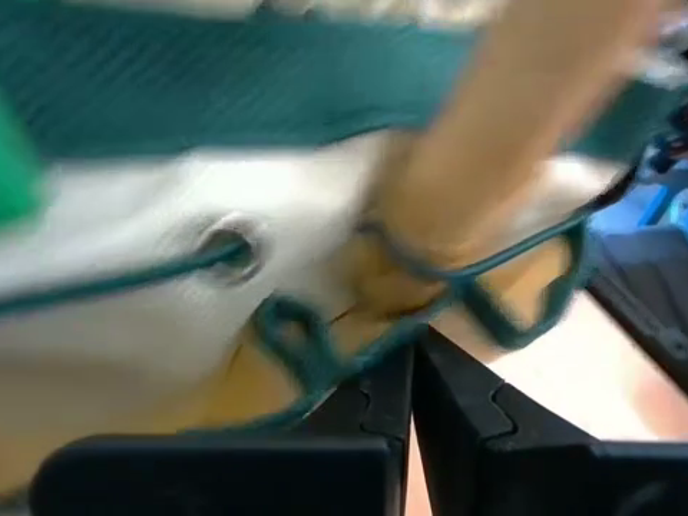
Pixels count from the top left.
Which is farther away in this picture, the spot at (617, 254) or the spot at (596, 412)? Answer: The spot at (617, 254)
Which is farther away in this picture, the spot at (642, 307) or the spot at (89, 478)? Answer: The spot at (642, 307)
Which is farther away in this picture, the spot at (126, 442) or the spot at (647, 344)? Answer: The spot at (647, 344)
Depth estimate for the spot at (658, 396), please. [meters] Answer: 0.234 meters
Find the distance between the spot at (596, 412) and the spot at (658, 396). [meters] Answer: 0.050 meters
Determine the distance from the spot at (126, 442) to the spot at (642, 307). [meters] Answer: 0.325 meters
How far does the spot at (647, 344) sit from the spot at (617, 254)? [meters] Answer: 0.533 meters
